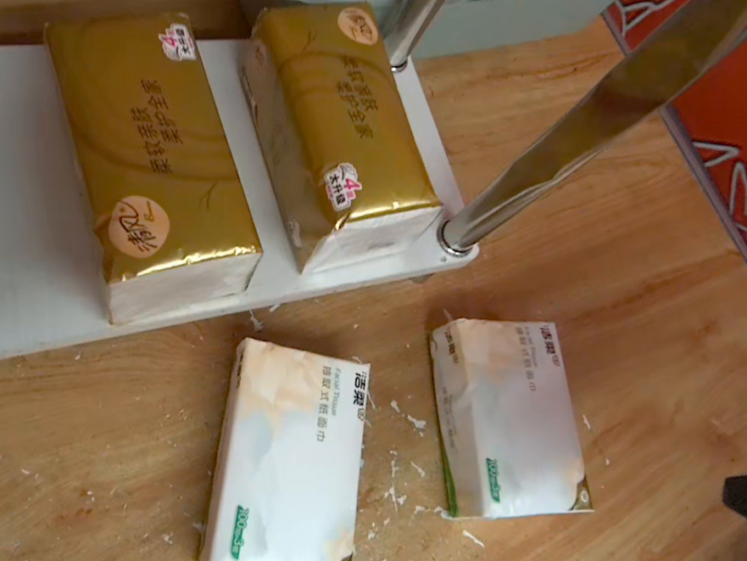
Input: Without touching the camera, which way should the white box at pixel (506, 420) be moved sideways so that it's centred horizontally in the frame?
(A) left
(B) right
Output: A
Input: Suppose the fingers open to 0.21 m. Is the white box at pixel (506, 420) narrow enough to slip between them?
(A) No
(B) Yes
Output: B
